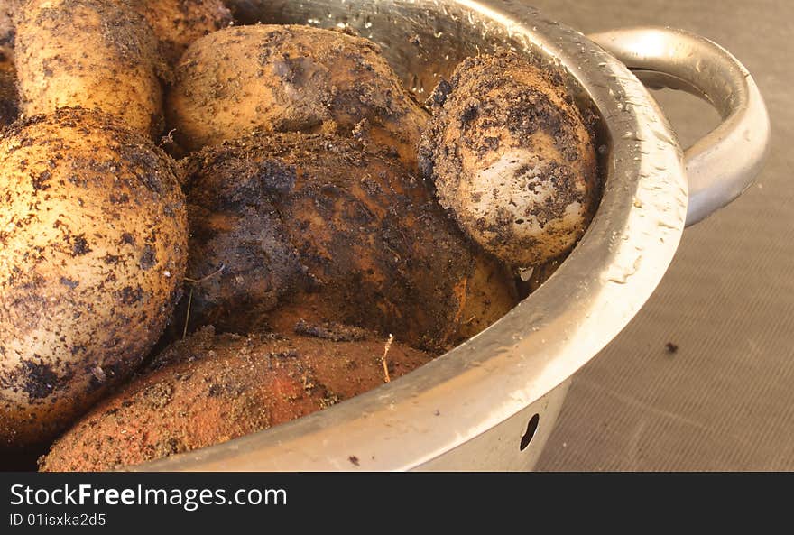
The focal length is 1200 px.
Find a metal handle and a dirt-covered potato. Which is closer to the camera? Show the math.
Metal handle: at (717, 88), depth ≈ 30.0 cm
Dirt-covered potato: at (227, 393), depth ≈ 24.8 cm
Depths: 24.8 < 30.0
Answer: dirt-covered potato
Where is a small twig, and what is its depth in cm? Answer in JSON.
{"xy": [188, 314], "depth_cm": 27.9}
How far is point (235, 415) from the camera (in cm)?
24.3
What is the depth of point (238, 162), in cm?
28.9
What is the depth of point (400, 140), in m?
0.313
